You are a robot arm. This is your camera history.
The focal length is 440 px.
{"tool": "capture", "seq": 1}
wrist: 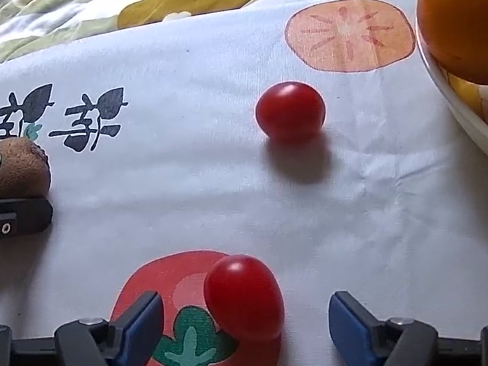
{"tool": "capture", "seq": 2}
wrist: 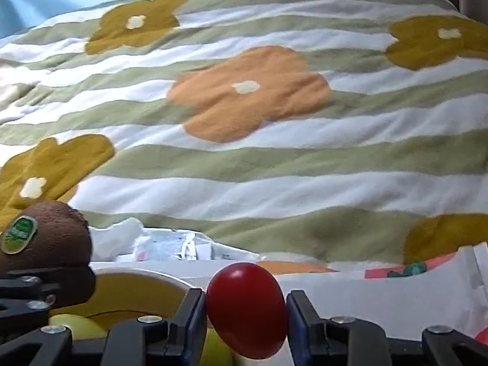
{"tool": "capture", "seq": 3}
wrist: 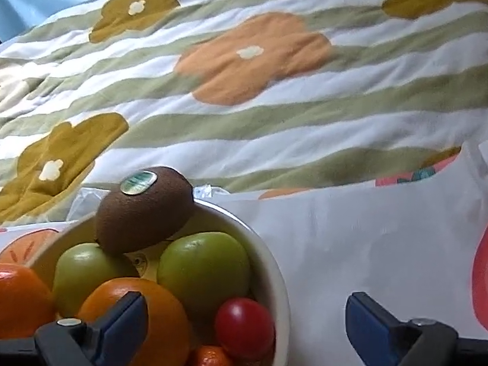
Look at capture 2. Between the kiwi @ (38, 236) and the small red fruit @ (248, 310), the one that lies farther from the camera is the kiwi.
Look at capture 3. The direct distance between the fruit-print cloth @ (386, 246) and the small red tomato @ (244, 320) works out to 4 inches.
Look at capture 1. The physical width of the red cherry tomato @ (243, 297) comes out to 1 inch.
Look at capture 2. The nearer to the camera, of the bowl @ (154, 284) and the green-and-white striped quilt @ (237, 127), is the bowl.
